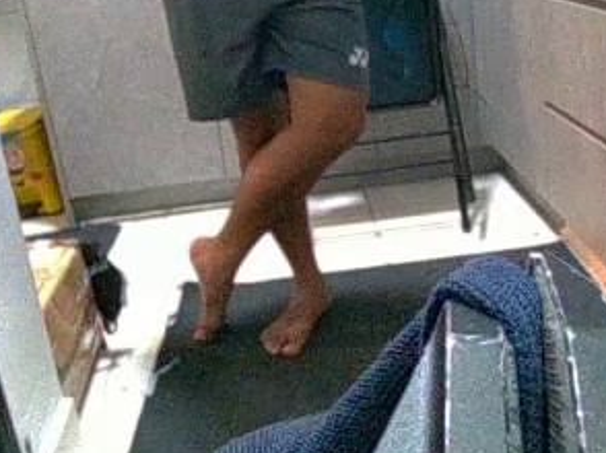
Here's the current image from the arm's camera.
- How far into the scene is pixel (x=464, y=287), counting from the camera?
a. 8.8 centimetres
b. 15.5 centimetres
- a
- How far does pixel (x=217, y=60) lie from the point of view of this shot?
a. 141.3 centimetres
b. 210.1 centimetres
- a
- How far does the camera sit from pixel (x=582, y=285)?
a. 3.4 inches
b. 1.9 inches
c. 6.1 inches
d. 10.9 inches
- a
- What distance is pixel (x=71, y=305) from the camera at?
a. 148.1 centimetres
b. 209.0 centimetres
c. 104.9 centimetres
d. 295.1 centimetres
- a
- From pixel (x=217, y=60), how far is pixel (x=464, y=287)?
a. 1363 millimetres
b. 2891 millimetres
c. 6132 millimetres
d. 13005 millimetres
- a
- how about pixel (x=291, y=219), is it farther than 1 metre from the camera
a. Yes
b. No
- a
